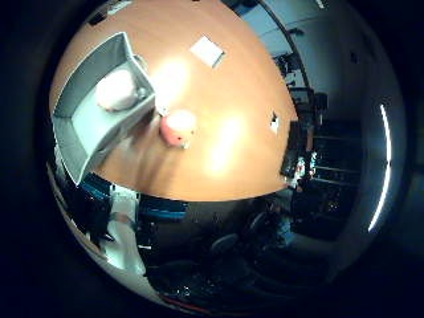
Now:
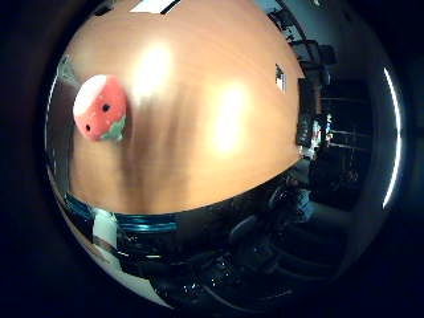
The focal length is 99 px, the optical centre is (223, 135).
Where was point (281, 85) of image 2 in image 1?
[274, 126]
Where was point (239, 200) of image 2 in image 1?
[222, 220]
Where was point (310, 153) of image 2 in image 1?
[293, 183]
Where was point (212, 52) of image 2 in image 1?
[235, 105]
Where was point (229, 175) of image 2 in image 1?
[229, 182]
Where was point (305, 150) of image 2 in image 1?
[289, 180]
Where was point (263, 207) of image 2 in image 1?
[244, 228]
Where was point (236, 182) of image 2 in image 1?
[232, 189]
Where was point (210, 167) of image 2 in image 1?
[220, 173]
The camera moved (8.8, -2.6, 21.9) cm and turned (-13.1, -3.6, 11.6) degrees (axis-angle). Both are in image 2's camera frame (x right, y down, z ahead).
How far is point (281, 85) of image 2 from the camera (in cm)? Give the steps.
In image 1: (274, 126)
Lens distortion: too large to triangulate
Estimated depth ≈ 56.3 cm
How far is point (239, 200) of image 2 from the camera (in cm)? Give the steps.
In image 1: (222, 220)
Lens distortion: too large to triangulate
Estimated depth ≈ 166.9 cm
